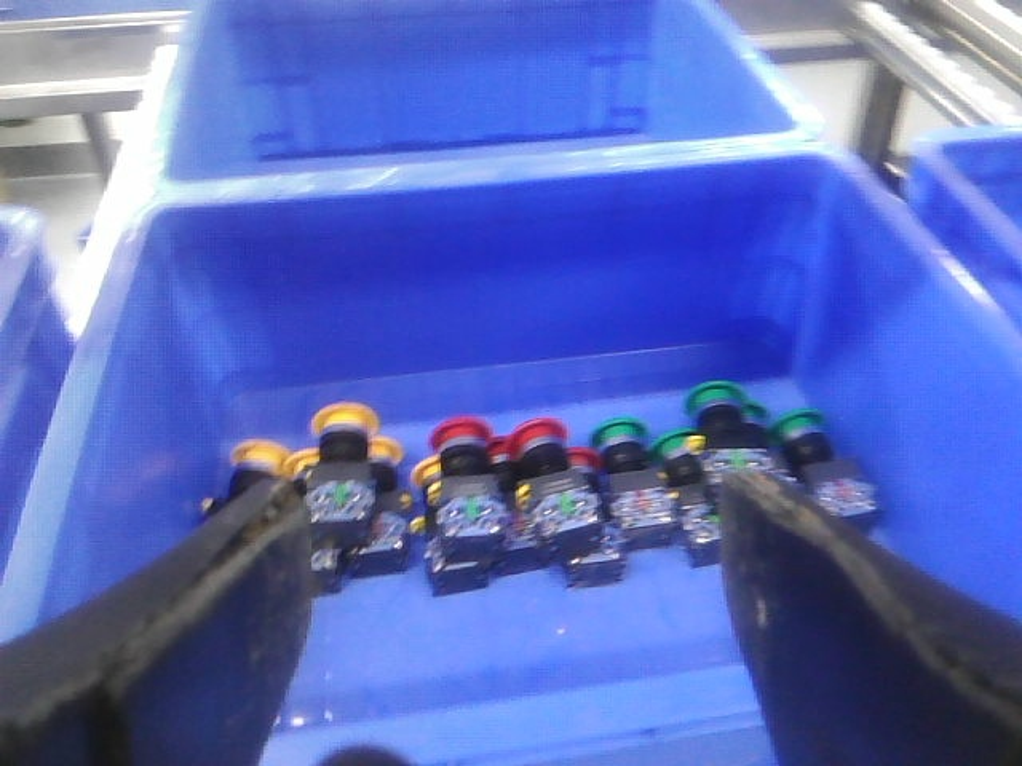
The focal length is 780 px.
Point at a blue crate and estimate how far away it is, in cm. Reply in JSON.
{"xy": [296, 86], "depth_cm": 72.5}
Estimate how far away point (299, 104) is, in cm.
73.6
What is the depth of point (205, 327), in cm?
48.7
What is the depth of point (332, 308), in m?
0.504
